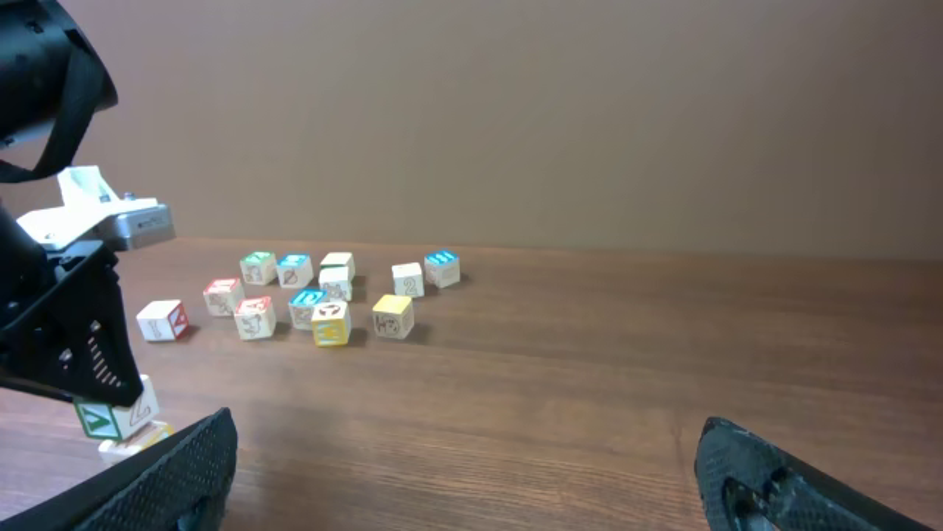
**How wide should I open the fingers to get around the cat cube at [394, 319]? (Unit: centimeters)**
3.7 centimeters

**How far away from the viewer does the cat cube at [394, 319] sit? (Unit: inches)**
17.6 inches

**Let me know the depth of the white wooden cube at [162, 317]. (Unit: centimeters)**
46.0 centimeters

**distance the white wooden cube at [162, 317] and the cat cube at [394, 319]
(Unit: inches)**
9.0 inches

